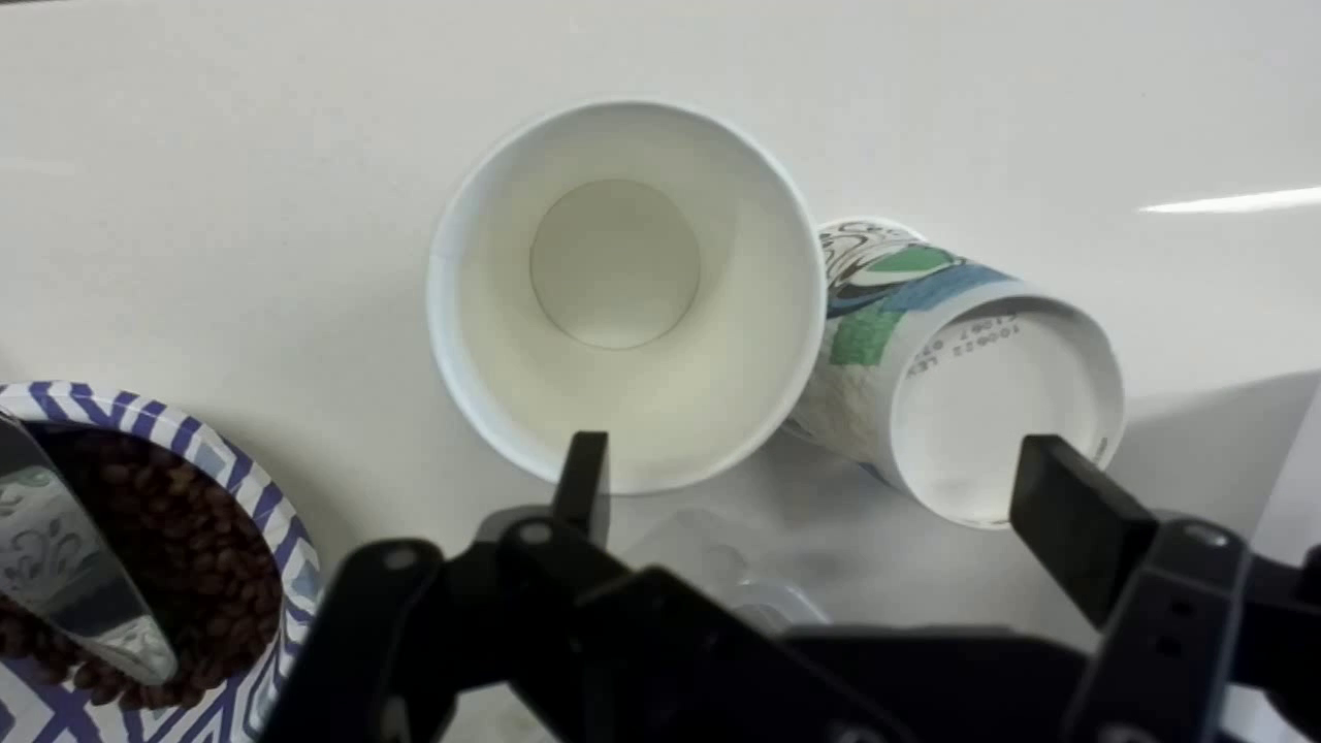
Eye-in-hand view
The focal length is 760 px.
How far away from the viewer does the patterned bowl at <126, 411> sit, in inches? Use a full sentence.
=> The distance between the lens and the patterned bowl at <126, 411> is 9 inches.
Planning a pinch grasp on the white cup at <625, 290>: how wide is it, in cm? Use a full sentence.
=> The width of the white cup at <625, 290> is 9 centimetres.
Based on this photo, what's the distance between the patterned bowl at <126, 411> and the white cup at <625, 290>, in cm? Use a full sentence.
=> The actual distance between the patterned bowl at <126, 411> and the white cup at <625, 290> is close to 16 centimetres.
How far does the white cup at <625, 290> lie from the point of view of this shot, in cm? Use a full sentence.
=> The white cup at <625, 290> appears at a camera distance of 28 centimetres.
